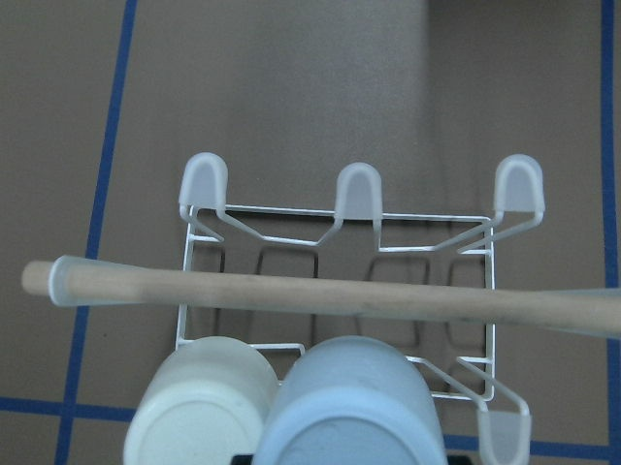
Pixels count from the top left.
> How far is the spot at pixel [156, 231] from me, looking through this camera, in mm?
354 mm.
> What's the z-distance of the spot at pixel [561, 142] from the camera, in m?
0.353 m.
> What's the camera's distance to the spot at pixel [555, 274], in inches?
13.3 in.
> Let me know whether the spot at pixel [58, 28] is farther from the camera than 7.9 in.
Yes.
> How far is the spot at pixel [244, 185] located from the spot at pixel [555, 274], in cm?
24.8 cm.
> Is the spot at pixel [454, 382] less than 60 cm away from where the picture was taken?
Yes.
